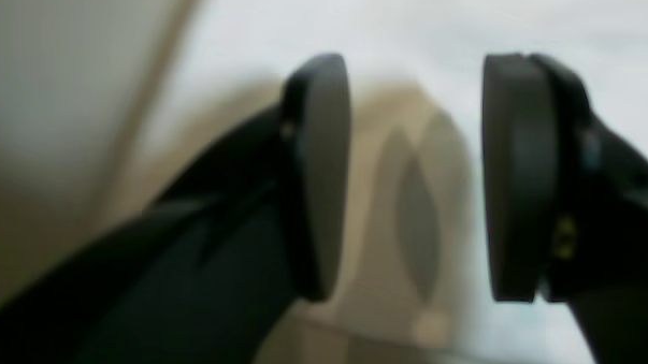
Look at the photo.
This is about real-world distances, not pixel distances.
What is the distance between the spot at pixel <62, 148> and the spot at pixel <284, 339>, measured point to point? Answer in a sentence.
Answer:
As the crow flies, the spot at pixel <62, 148> to the spot at pixel <284, 339> is 8.4 centimetres.
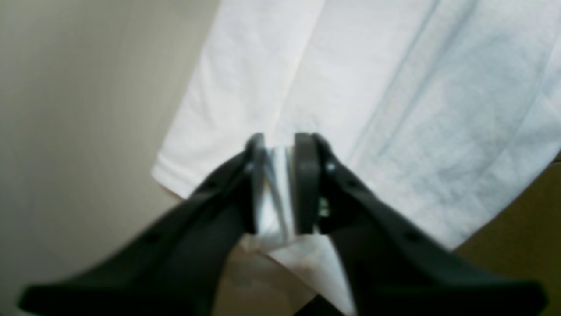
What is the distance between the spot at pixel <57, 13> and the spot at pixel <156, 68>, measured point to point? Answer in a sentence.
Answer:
As the crow flies, the spot at pixel <57, 13> to the spot at pixel <156, 68> is 8.2 centimetres.
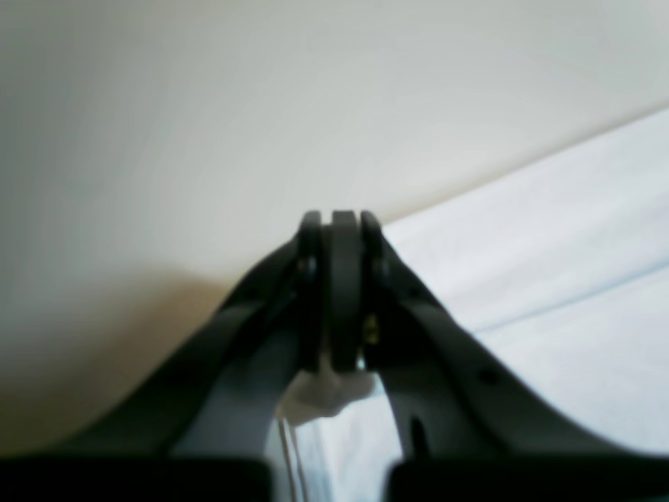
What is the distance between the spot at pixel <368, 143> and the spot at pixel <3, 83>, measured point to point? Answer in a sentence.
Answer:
As the crow flies, the spot at pixel <368, 143> to the spot at pixel <3, 83> is 23.7 centimetres.
